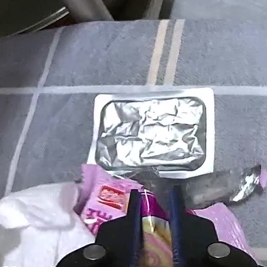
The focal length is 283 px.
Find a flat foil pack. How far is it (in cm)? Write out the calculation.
Position in the image: (152, 134)
Endpoints: (93, 132), (214, 132)
Apparent size = 214 - 93 = 121 px
Real size ~ 9.5 cm
Depth = focal length * real size / apparent size = 283 * 9.5 / 121 = 22.2 cm
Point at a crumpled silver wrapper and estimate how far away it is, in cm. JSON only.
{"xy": [225, 188], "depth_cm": 18.1}
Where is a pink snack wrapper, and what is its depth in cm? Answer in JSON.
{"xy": [107, 200], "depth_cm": 13.8}
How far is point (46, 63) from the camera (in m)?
0.271
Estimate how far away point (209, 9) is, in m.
0.531
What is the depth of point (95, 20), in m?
0.284
